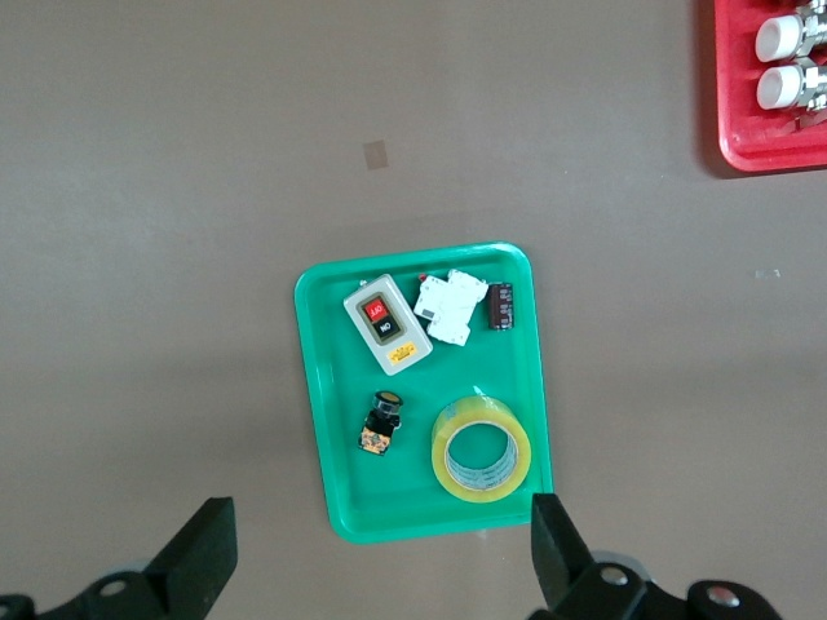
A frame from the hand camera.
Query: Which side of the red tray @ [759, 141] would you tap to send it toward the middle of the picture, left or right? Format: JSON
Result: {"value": "right"}
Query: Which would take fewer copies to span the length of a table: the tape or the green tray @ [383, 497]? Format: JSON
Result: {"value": "the green tray"}
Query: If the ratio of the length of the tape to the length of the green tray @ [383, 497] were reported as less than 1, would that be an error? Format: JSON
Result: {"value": "no"}
